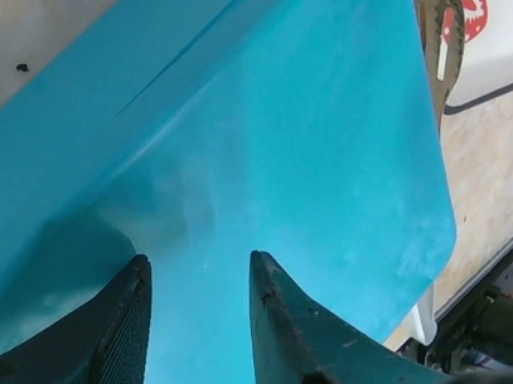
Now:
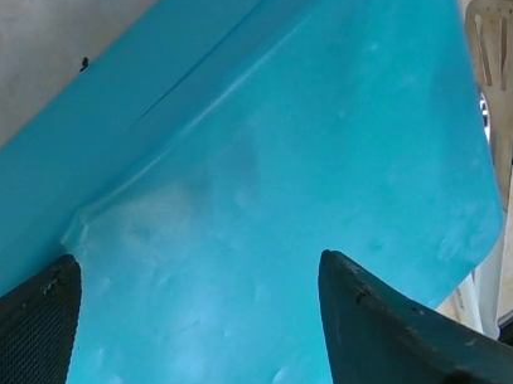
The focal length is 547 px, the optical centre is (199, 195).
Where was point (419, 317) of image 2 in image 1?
on the gripper
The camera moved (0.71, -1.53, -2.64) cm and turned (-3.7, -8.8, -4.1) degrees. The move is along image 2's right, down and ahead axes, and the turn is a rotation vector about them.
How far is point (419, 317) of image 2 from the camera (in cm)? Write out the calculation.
In image 1: it moves with the camera, so can't triangulate
Depth ≈ 9.7 cm
